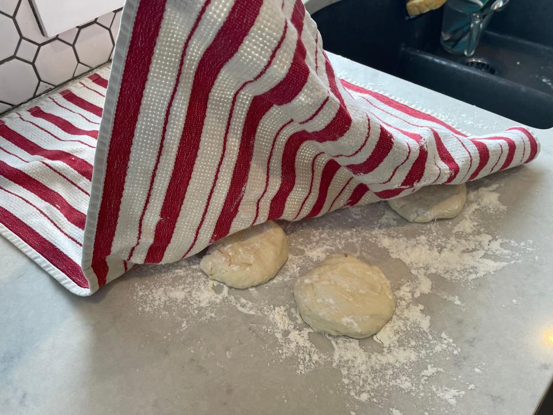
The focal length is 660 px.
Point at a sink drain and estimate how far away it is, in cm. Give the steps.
Pixel: (481, 64)
Opposite edges: (466, 60), (496, 70)
Apparent span = sqrt((496 - 466)^2 + (70 - 60)^2) = 32 px
Real span ≈ 8.3 cm
Distance = focal length * real span / apparent span = 660 * 8.3 / 32 = 171.2 cm
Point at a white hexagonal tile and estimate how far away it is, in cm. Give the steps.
Pixel: (56, 62)
Opposite edges: (53, 84), (57, 40)
Apparent span = sqrt((57 - 53)^2 + (84 - 40)^2) = 44 px
Real span ≈ 7.9 cm
Distance = focal length * real span / apparent span = 660 * 7.9 / 44 = 118.5 cm
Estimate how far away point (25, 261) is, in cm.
97.5
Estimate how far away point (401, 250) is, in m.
1.028
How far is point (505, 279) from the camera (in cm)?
99.0
